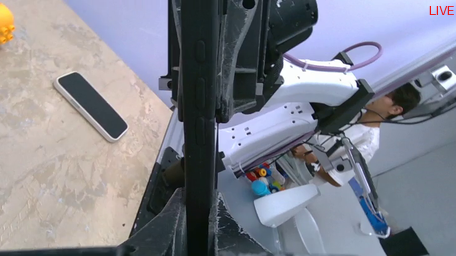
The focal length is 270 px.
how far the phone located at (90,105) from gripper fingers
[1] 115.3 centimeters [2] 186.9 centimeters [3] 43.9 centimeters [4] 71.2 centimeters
[3] 43.9 centimeters
